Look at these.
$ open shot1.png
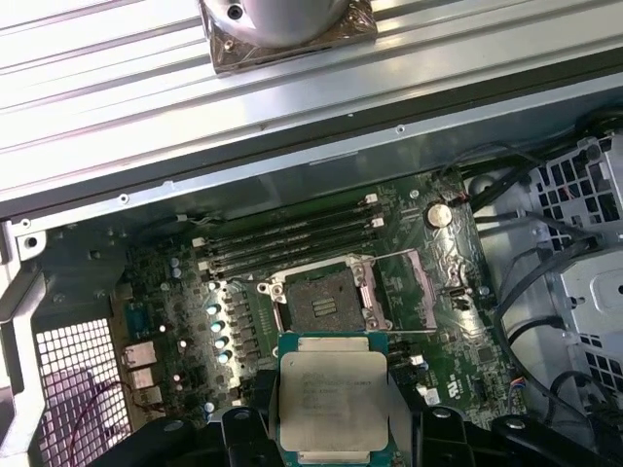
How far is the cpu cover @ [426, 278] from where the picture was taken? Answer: Close to 33cm.
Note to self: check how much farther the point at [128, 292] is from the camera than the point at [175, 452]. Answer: by 21cm
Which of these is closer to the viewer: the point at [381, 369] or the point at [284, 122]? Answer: Closer: the point at [381, 369]
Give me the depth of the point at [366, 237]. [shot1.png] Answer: It's 33cm away.
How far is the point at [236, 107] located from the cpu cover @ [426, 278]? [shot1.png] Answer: Straight line: 23cm.
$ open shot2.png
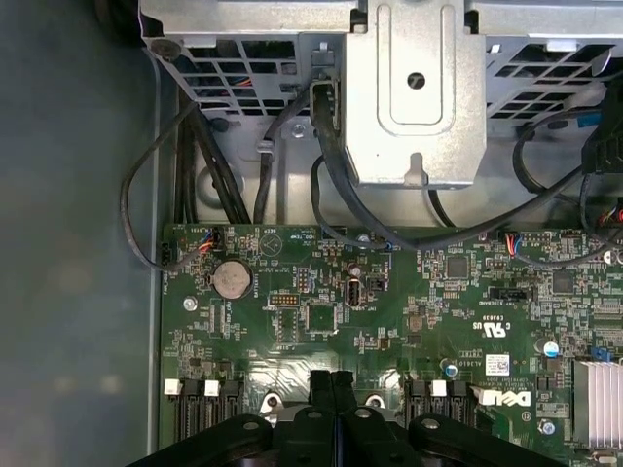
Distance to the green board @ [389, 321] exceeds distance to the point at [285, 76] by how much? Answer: 4cm more distance.
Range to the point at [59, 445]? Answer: 13cm, roughly.
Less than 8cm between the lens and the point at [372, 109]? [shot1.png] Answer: no
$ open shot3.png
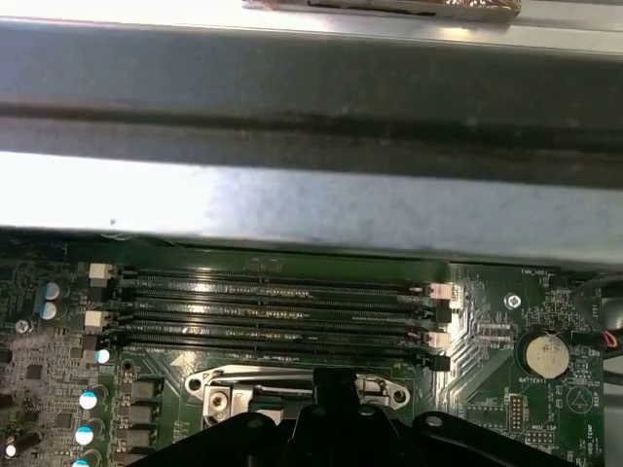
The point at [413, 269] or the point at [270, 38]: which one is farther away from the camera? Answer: The point at [413, 269], I'd say.
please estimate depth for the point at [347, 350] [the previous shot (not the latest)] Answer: I'd estimate 21cm.
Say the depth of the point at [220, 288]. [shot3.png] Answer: Around 18cm.
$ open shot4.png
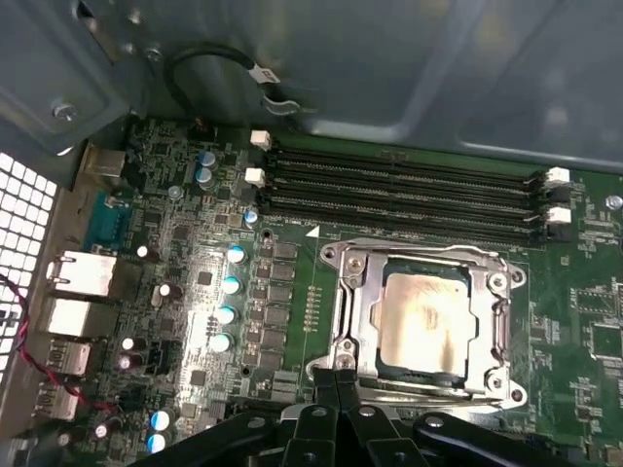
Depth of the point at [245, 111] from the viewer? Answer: It's 20cm away.
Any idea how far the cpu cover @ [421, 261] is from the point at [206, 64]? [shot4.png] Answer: The distance is about 13cm.
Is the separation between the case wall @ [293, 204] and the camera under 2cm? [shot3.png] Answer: no
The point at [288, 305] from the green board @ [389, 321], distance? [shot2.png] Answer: 6cm or so.
